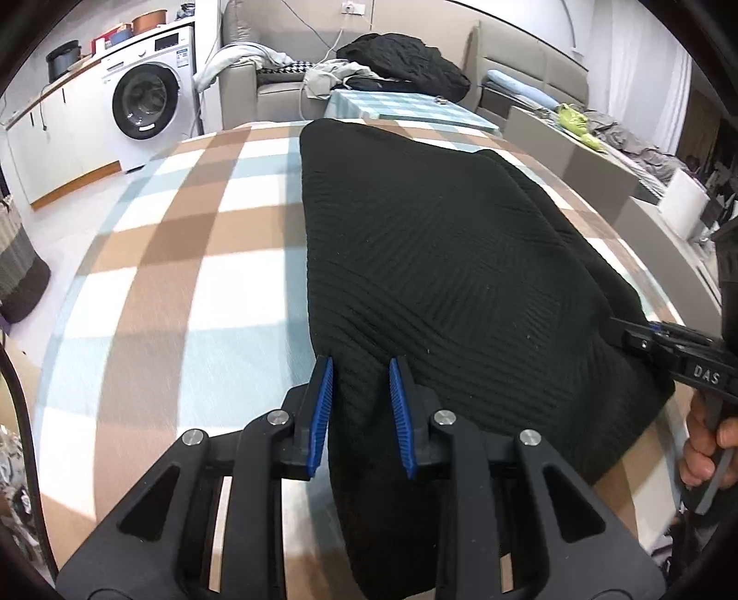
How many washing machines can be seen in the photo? One
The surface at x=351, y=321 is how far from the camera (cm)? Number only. 13.2
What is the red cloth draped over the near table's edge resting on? The cloth is black, not red; it's on a checked tablecloth.
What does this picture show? A black gripper with blue pads is over a dark ribbed cloth on a checked table, with another gripper held at the right and a room with furniture behind.
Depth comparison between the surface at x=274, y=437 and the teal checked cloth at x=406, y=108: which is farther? teal checked cloth at x=406, y=108
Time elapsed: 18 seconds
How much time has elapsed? 18 seconds
